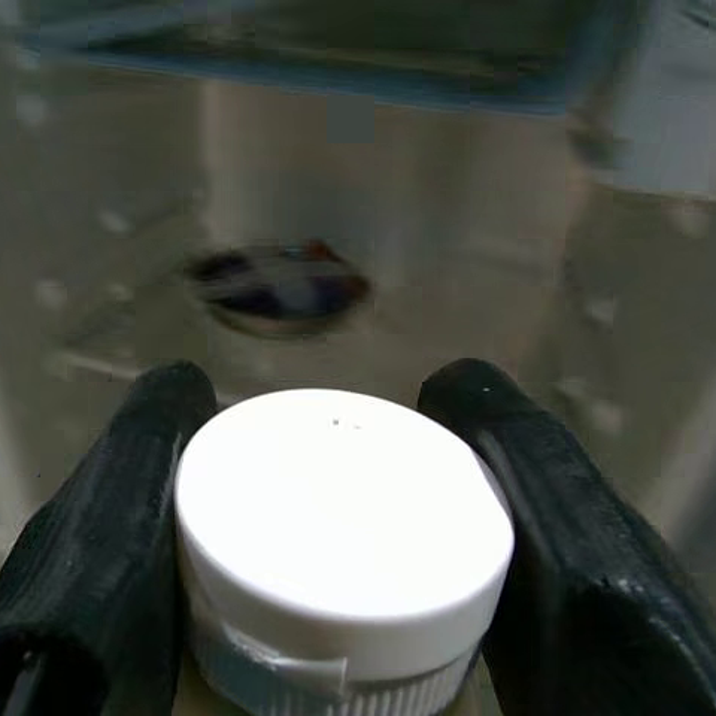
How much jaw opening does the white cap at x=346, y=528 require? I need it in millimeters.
34 millimeters
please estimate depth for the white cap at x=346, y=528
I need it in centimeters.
6.2 centimeters
